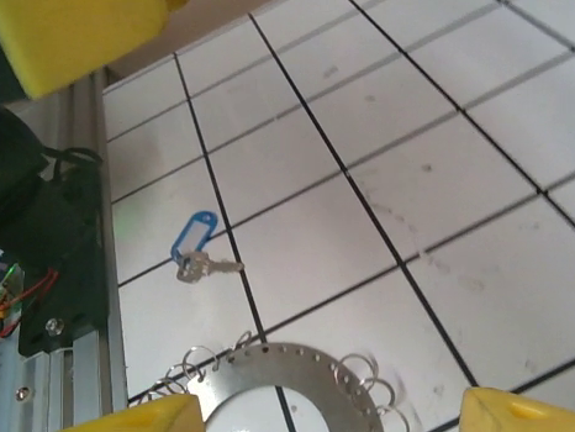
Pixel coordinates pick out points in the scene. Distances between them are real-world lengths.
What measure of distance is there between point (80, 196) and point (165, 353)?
203mm

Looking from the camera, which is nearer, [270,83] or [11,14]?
[11,14]

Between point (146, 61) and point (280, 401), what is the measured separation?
1.657 ft

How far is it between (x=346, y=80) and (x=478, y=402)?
0.395 metres

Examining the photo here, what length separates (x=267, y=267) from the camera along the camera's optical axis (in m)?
0.344

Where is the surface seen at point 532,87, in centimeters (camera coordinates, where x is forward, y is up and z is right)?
(35.7, 9.7, 18.4)

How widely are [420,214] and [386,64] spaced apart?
174 millimetres

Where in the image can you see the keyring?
(344, 399)

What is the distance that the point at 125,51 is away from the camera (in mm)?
124

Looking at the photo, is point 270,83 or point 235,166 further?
point 270,83

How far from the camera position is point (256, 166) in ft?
1.362

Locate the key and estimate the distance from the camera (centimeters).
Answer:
[199,251], 37.8 centimeters

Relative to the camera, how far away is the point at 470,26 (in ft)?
1.396

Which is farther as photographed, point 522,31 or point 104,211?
point 104,211

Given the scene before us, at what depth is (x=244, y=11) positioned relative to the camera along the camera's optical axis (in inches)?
23.67

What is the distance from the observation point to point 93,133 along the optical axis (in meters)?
0.541

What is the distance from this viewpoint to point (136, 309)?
36.5cm

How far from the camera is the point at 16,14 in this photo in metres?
0.109

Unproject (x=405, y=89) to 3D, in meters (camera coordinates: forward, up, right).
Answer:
(0.406, 0.105, 0.099)
